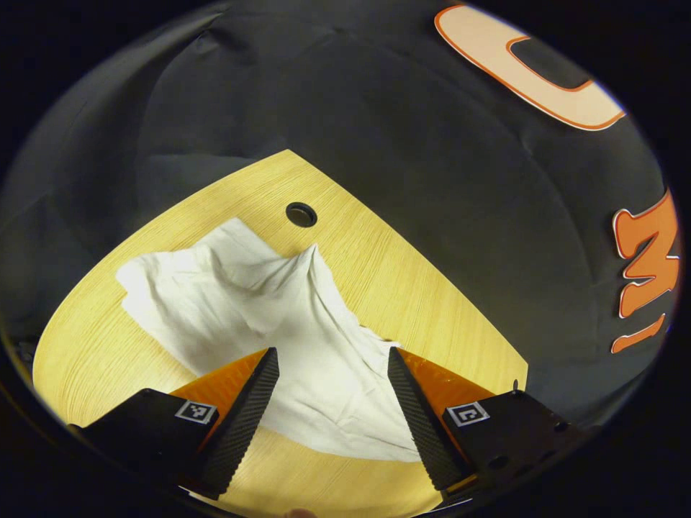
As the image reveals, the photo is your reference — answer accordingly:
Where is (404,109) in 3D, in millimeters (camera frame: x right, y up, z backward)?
(95, 265, -280)

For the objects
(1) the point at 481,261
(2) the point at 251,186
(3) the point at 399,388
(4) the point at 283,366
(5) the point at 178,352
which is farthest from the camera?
(1) the point at 481,261

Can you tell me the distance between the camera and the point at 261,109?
33.6 cm

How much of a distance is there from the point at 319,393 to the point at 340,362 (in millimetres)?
54

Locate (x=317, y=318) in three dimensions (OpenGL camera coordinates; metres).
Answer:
(-0.035, -0.086, -0.283)

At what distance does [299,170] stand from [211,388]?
44.6 cm

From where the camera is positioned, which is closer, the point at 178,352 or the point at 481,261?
the point at 178,352

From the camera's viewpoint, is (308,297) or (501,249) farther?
(501,249)

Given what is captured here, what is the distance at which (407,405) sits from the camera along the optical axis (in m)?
0.094

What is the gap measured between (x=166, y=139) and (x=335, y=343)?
532mm

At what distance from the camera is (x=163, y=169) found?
1.138 ft

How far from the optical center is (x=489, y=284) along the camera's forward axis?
453 millimetres

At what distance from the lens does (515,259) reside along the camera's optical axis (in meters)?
0.372

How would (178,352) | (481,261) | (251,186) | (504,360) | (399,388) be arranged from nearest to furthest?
(399,388) → (178,352) → (251,186) → (481,261) → (504,360)

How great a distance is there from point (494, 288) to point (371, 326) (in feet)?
1.091

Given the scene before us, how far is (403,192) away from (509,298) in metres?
0.385

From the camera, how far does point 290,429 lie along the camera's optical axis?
18.8 cm

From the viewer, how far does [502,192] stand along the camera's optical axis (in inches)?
11.88

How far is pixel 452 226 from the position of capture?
0.402m

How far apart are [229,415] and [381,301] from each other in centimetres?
32.6

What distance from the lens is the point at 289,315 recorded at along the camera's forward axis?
266 millimetres

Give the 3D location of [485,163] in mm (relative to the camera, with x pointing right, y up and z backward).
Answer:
(222, 171, -284)
